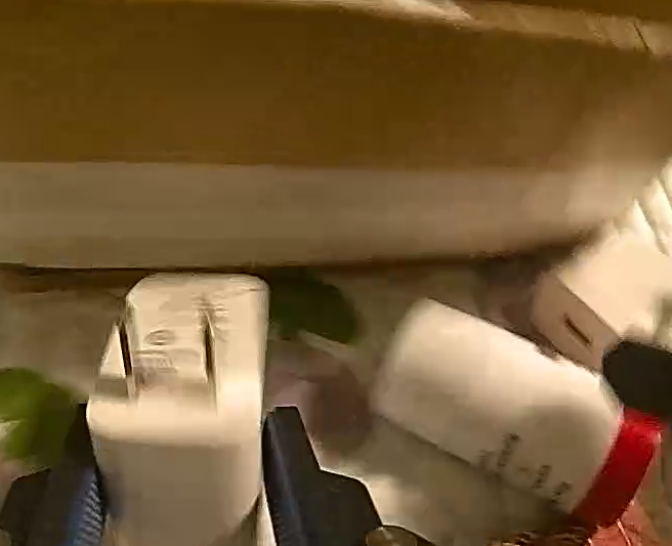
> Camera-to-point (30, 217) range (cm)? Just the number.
13.6
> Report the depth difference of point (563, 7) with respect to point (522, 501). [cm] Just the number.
6.4
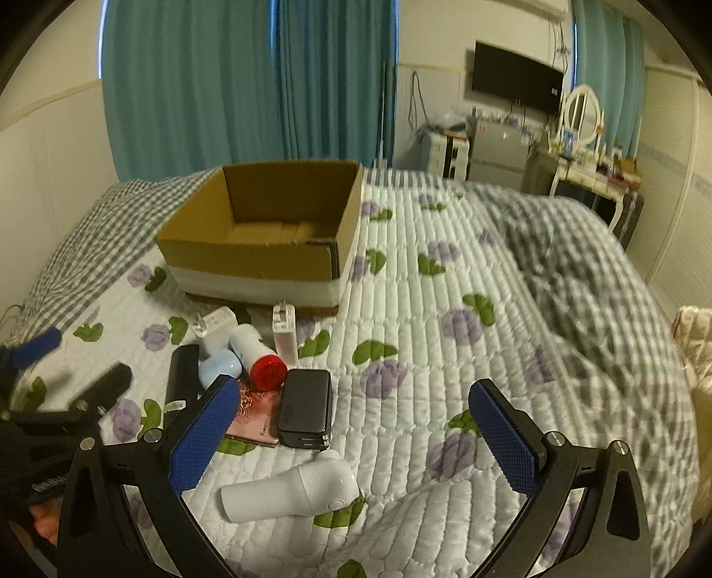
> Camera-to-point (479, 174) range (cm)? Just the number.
153.5
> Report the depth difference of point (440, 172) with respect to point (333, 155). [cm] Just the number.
-47.3
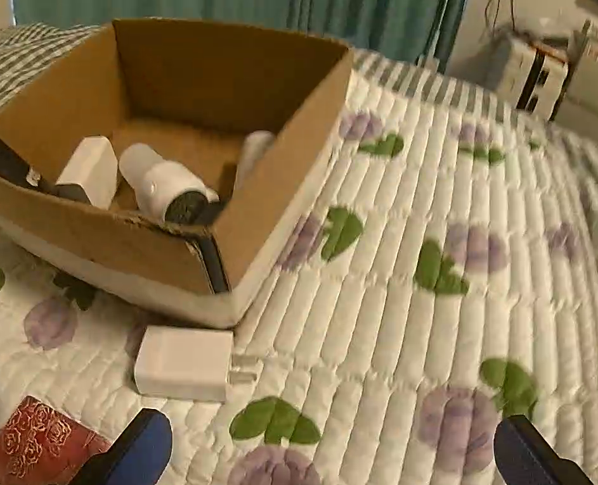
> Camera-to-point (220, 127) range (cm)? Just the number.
34.4
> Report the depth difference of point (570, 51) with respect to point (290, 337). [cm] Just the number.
95.0
